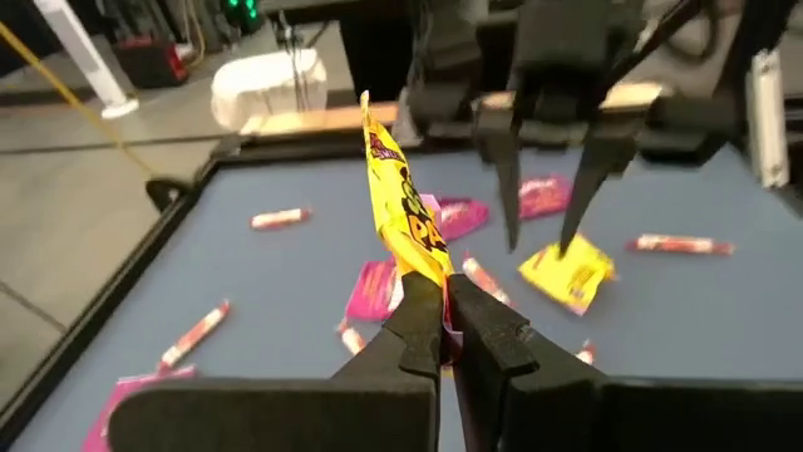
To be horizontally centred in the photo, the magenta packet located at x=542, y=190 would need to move left.
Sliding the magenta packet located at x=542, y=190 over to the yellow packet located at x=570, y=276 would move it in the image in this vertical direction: down.
